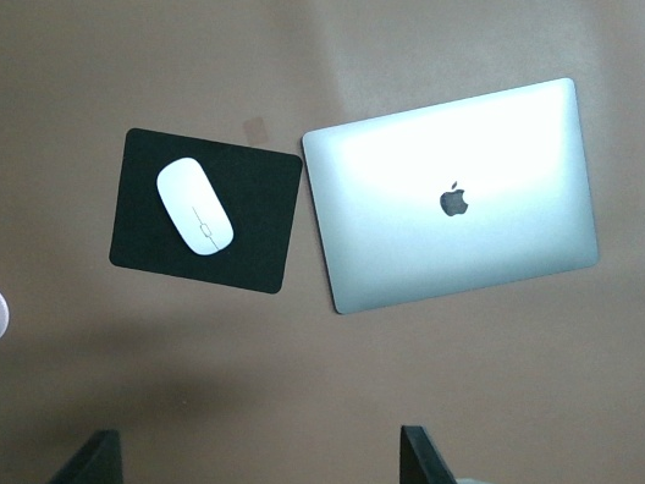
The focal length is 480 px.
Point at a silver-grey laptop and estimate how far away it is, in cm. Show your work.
Pixel: (458, 196)
Opposite edges: (319, 223), (585, 170)
Size in pixels = √((585 − 319)² + (223 − 170)²) = 271 px
Actual size ≈ 30.1 cm
Distance from the camera = focal length × actual size ÷ size in pixels = 480 × 30.1 ÷ 271 = 53.3 cm
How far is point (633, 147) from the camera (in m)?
0.520
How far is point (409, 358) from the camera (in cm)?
55.5
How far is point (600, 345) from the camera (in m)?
0.544
